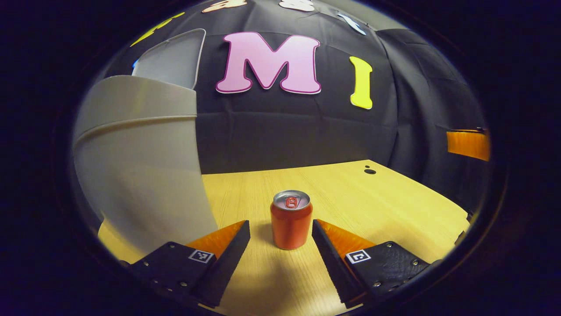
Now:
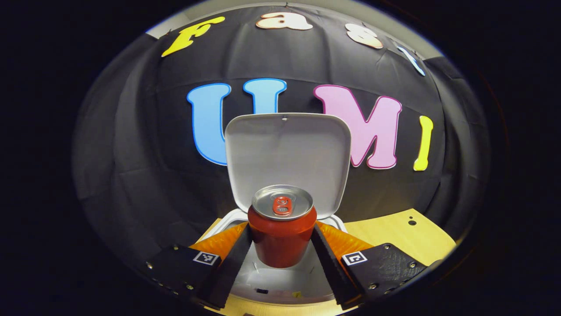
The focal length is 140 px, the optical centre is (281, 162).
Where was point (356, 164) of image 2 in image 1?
[266, 86]
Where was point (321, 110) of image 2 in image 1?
[227, 49]
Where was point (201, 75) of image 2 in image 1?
out of view
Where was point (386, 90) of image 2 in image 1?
[303, 33]
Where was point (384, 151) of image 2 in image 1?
[301, 77]
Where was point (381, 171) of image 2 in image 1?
[304, 98]
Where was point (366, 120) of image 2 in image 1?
[274, 50]
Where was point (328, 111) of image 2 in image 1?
[234, 48]
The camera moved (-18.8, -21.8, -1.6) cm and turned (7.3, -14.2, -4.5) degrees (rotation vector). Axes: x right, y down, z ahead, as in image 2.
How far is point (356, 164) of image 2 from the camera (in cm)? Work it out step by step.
Same point in image 1: (266, 86)
Lens distortion: too large to triangulate
Depth ≈ 44.2 cm
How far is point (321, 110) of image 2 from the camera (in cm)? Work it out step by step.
Same point in image 1: (227, 49)
Lens distortion: too large to triangulate
Depth ≈ 39.4 cm
